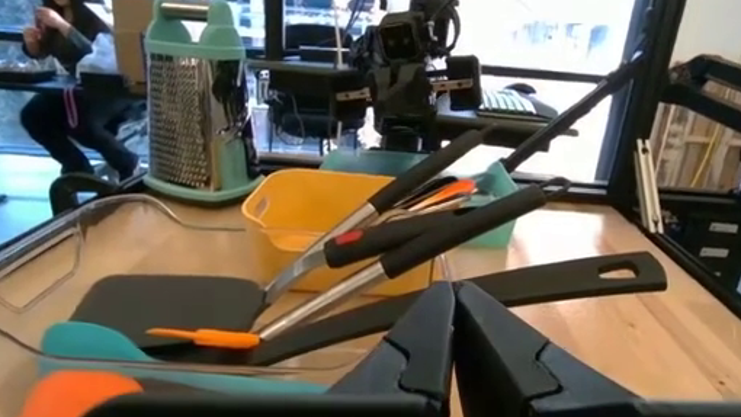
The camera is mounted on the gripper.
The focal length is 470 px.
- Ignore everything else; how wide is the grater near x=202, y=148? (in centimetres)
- 13.0 centimetres.
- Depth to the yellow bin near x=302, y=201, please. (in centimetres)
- 53.1 centimetres.
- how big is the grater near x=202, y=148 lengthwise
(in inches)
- 9.7 inches.
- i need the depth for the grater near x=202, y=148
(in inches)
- 24.5 inches.
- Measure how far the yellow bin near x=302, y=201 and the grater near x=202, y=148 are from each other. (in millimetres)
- 192 millimetres.
